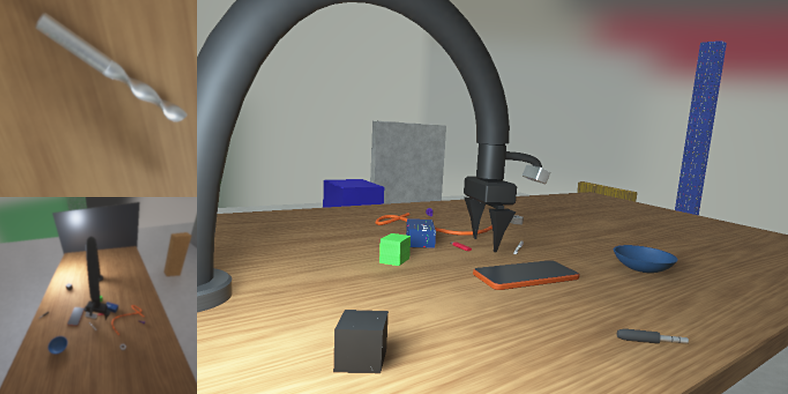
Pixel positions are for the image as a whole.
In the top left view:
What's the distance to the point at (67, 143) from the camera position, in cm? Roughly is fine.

about 13 cm

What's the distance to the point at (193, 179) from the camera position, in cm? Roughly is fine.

about 14 cm

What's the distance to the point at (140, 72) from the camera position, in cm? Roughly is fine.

about 12 cm

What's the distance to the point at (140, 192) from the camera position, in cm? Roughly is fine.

about 14 cm

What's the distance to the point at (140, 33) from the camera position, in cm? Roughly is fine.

about 11 cm

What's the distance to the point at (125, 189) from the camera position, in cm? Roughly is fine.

about 14 cm

